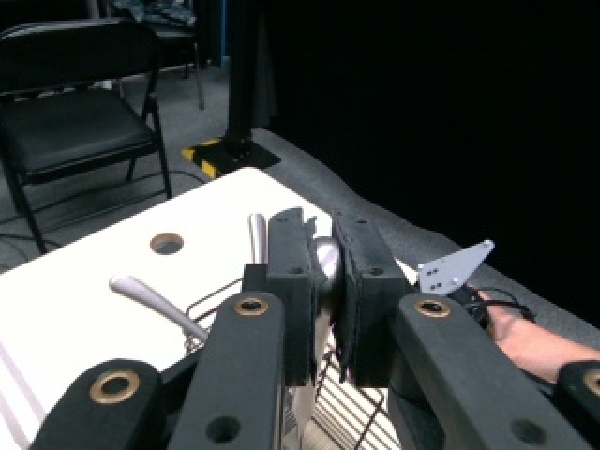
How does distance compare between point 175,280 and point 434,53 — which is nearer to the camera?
point 175,280

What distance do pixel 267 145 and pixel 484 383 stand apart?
192.3 cm

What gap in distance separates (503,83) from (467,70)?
4.09 inches

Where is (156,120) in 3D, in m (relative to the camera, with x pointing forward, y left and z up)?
(1.237, 0.445, 0.323)

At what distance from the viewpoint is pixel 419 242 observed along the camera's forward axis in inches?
58.75

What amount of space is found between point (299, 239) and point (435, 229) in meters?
1.450

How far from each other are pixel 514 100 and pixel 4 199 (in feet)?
5.772

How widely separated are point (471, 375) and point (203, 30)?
8.330ft

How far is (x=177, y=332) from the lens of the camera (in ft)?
1.583

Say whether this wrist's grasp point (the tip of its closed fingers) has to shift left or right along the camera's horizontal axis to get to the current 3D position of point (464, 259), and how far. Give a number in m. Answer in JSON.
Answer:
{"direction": "right", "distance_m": 0.164}

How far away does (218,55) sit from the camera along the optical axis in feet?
7.876

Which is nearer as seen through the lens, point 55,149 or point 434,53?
point 55,149

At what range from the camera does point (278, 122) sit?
5.933ft

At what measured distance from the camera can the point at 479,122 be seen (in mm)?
1185

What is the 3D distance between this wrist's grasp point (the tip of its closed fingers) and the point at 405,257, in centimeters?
136.1

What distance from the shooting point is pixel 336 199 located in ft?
5.430

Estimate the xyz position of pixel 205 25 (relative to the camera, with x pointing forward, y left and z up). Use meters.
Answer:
(2.247, 0.533, 1.122)

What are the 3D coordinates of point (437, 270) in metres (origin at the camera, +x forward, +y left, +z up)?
(0.439, -0.146, -0.049)

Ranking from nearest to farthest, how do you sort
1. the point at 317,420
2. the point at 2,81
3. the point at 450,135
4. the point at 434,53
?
the point at 317,420, the point at 2,81, the point at 434,53, the point at 450,135

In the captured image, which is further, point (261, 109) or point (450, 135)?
point (261, 109)

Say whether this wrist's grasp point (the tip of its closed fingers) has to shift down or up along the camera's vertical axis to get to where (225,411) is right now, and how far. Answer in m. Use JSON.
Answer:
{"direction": "down", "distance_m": 0.016}

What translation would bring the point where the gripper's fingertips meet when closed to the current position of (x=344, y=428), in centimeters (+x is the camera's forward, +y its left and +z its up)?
(31.0, -3.9, -20.5)

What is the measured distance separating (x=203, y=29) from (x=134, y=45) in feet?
4.664

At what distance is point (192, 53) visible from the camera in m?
2.341

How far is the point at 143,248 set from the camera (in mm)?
577

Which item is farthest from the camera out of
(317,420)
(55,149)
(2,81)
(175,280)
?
(55,149)

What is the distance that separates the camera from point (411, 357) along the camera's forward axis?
0.068 metres
